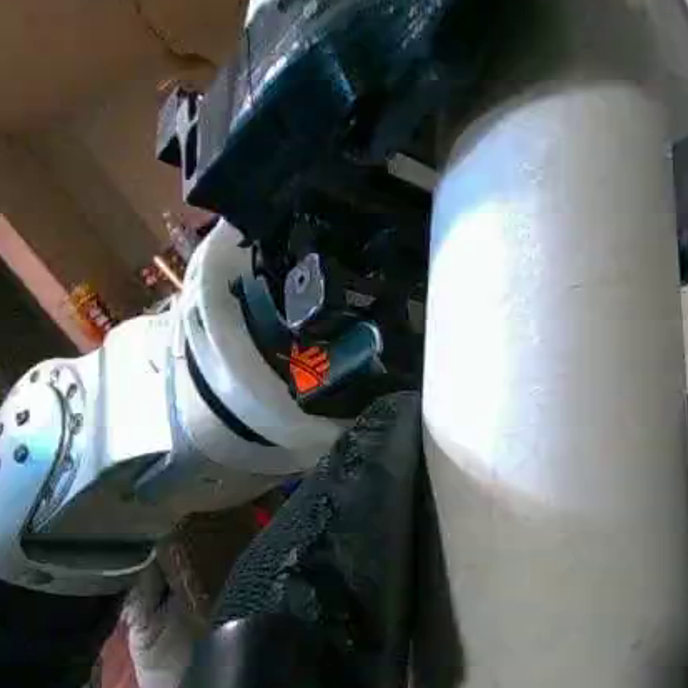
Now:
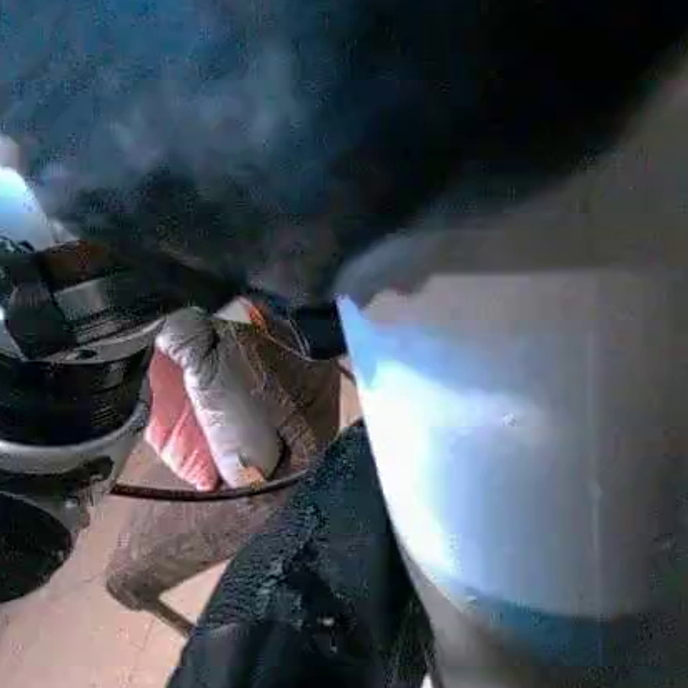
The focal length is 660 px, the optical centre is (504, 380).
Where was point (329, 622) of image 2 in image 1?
on the gripper
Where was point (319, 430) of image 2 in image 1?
out of view
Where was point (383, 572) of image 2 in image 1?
on the gripper
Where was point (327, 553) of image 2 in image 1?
on the gripper
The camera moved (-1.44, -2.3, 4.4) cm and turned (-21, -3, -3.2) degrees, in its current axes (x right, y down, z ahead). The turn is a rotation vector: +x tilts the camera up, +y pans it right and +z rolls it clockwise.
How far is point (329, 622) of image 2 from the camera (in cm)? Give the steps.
Match in image 1: it moves with the camera, so can't triangulate
Depth ~ 6.3 cm
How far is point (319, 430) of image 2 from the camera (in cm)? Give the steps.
Match in image 1: out of view, so can't triangulate
Depth ~ 125.6 cm
